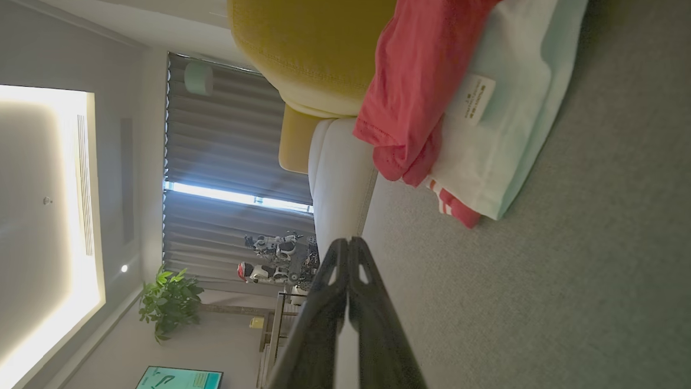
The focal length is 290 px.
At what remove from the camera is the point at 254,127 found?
369.9 cm

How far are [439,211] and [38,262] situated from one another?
3544mm

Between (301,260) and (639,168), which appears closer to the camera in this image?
(639,168)

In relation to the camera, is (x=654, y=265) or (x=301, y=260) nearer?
(x=654, y=265)

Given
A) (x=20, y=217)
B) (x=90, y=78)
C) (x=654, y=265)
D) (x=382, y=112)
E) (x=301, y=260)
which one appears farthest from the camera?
(x=301, y=260)

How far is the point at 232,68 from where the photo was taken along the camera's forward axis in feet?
11.50

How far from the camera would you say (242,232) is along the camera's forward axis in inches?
156.19

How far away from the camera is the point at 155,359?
2.77m

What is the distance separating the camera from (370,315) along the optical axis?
0.07 m

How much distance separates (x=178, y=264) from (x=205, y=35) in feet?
10.31

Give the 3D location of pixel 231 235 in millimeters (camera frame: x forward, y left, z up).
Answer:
(3957, 1564, -561)

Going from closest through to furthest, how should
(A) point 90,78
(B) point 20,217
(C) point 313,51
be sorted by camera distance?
(C) point 313,51 → (B) point 20,217 → (A) point 90,78

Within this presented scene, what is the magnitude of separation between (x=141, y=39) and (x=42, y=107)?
1081mm

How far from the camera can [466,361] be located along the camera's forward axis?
0.17 m

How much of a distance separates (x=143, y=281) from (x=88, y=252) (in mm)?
1238

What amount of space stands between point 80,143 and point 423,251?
11.520 ft

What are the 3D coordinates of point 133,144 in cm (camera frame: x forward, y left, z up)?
(341.6, 247.7, 57.8)

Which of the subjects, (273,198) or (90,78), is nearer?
(90,78)

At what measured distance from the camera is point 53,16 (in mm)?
2074

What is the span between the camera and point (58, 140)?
8.049 feet

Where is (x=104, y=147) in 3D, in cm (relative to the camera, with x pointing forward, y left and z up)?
(292.1, 241.9, 47.6)

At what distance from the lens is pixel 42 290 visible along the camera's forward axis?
244.5 centimetres

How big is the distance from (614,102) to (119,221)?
13.991ft
